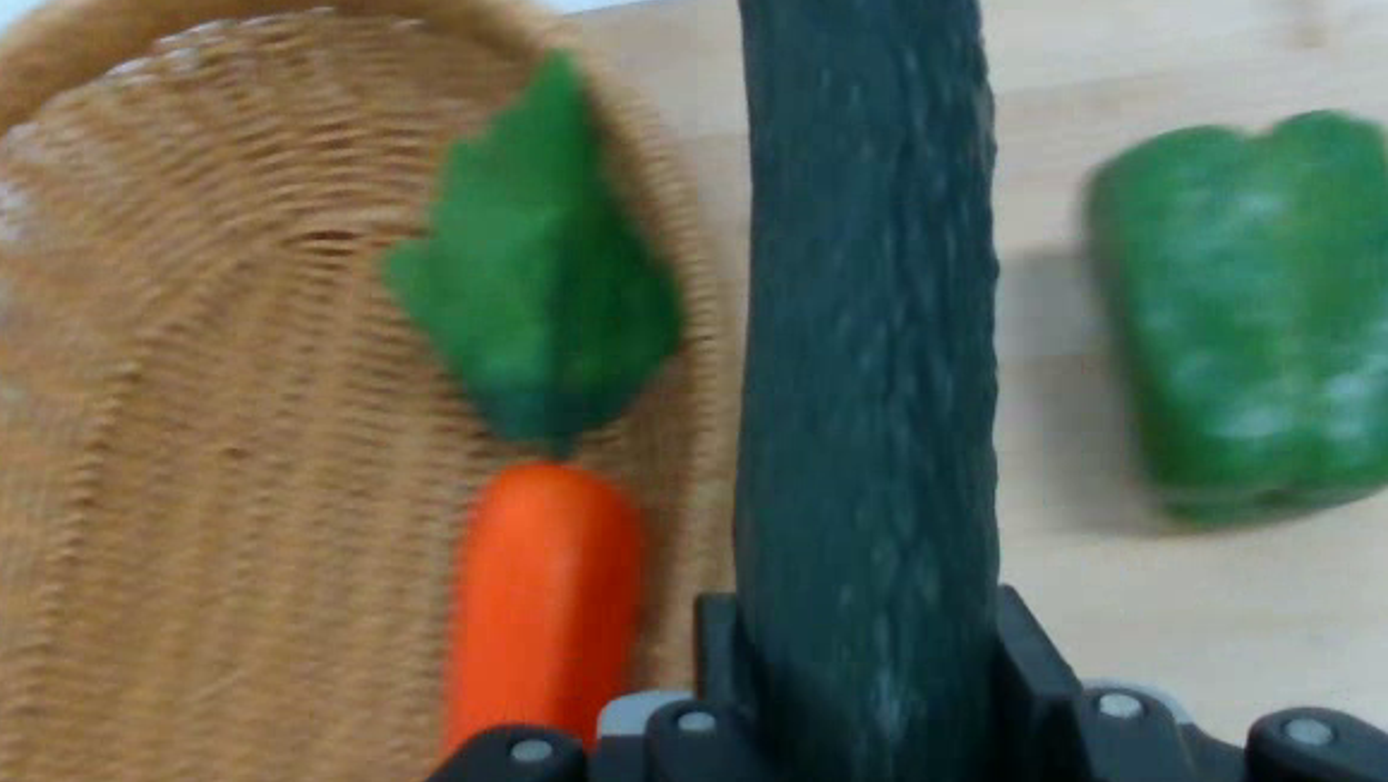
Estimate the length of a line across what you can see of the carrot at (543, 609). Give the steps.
Real size: about 4.3 cm
Endpoints: (456, 603), (638, 616)
Size in the image = sqrt((638 - 456)^2 + (616 - 603)^2) = 182 px
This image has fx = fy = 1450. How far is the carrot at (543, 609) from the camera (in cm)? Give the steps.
Distance from the camera = focal length * real size / size in the image = 1450 * 4.3 / 182 = 34.3 cm
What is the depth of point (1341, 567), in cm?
32.0
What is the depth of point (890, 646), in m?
0.159
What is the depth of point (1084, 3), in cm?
37.1
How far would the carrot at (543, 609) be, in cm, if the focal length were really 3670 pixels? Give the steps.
Distance from the camera = focal length * real size / size in the image = 3670 * 4.3 / 182 = 86.7 cm
